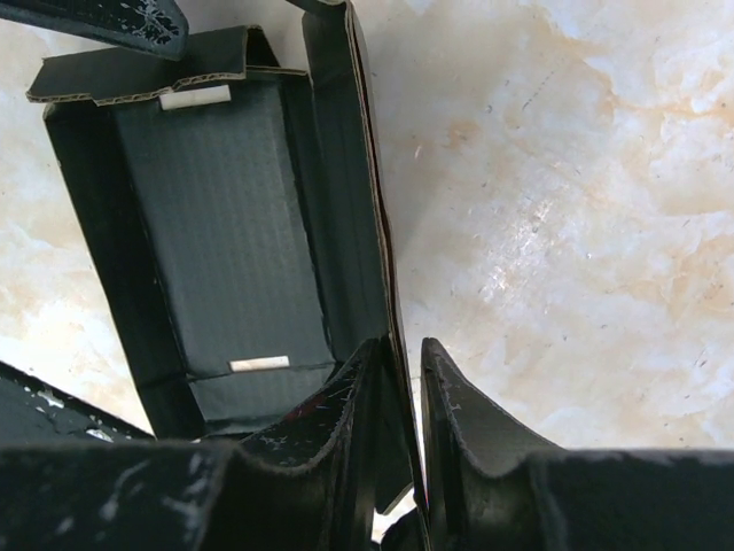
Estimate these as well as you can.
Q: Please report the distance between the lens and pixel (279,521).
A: 1.7 inches.
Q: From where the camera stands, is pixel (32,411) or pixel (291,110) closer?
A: Pixel (291,110).
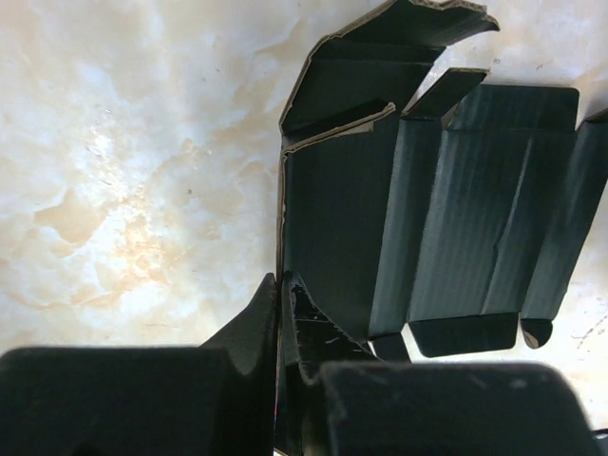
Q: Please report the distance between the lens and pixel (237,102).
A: 8.1 inches.
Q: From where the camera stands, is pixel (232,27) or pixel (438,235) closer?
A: Pixel (232,27).
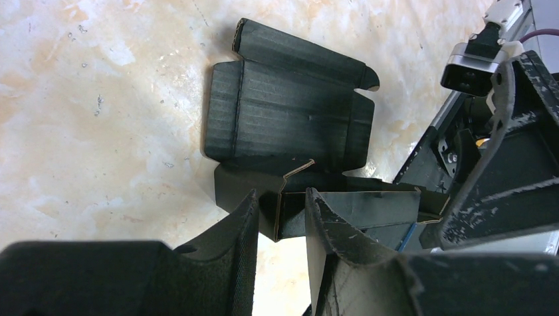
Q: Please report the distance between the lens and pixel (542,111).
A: 6.4 inches.
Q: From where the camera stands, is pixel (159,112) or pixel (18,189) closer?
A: Pixel (18,189).
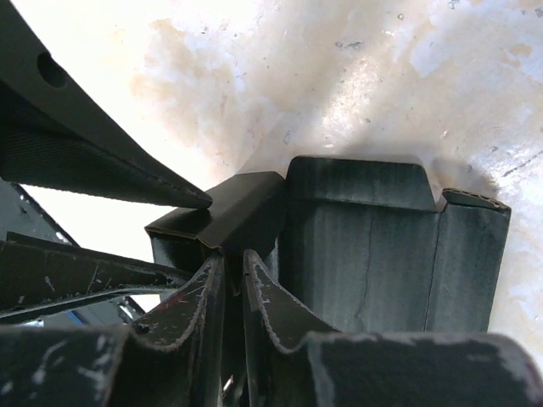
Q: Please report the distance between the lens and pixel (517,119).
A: 6.0 inches.
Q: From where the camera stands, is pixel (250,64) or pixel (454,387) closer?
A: Pixel (454,387).
